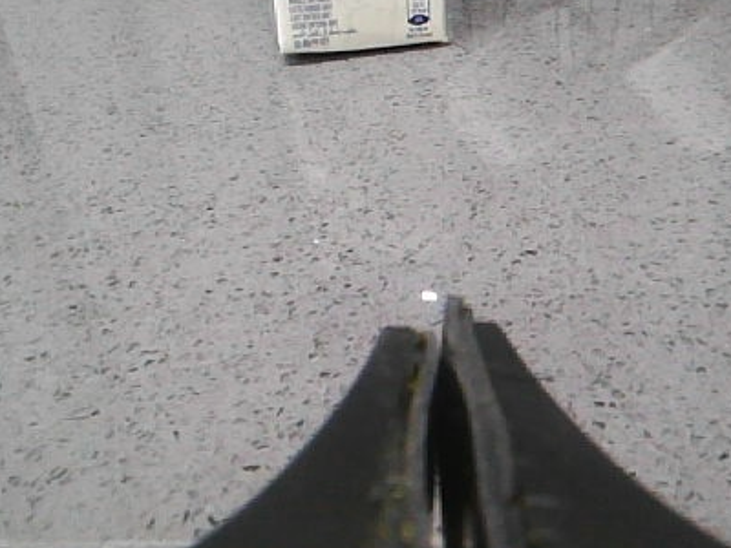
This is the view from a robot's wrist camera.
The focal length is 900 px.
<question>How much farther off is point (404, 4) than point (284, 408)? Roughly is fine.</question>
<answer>163 millimetres</answer>
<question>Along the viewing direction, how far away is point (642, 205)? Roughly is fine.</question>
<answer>270 millimetres</answer>
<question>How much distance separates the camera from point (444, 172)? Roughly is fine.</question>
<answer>297 millimetres</answer>
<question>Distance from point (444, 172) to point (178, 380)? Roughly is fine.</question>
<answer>117 millimetres</answer>
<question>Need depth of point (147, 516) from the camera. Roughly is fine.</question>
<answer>192 millimetres</answer>
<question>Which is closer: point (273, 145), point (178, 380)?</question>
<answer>Point (178, 380)</answer>
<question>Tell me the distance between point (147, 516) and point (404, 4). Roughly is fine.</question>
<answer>253 millimetres</answer>
